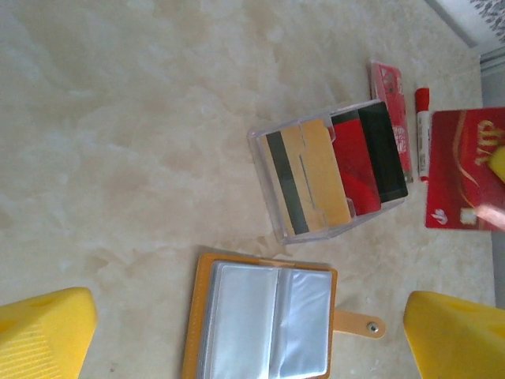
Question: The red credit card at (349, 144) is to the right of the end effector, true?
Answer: yes

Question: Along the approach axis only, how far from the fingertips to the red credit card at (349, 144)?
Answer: 19.6 centimetres

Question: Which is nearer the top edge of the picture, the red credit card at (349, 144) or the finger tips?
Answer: the red credit card at (349, 144)

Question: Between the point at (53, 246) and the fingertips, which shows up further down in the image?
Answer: the fingertips

